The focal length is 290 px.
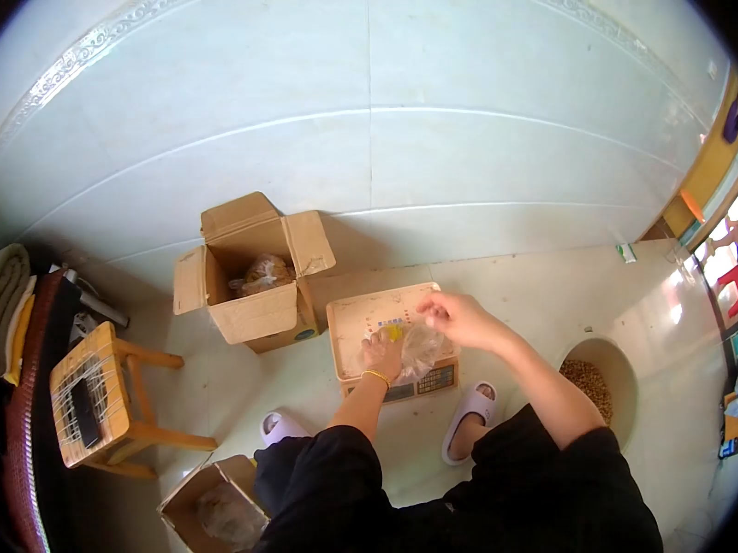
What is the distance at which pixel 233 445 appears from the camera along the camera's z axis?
2.106 ft

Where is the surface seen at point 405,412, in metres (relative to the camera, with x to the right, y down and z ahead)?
(0.105, 0.379, 0.732)

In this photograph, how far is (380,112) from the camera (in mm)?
504

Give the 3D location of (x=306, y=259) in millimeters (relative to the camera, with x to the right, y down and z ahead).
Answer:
(-138, -39, 622)

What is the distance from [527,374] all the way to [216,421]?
843mm

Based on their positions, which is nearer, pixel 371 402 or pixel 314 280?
pixel 371 402

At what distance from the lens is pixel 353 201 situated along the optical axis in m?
0.71

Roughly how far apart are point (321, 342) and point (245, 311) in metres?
0.33

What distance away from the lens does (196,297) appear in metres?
0.57

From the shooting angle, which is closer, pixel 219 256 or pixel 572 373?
pixel 572 373

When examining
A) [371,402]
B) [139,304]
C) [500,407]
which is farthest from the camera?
[139,304]

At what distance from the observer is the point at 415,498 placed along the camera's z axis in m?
0.58

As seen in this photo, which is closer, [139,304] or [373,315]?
[373,315]

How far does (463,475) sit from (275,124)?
3.269ft

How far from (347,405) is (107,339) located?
59.8cm

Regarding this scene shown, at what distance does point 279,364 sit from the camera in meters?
0.82

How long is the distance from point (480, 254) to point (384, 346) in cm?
61.8

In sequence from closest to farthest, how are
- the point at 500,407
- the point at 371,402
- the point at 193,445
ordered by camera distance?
the point at 371,402 < the point at 193,445 < the point at 500,407

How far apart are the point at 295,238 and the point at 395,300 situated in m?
0.33

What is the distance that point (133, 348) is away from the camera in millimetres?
573

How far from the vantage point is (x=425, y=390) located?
74.2 cm

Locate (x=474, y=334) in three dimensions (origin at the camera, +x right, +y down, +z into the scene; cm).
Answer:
(13.5, 7.3, 34.3)

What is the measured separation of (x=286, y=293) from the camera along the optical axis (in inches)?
23.27
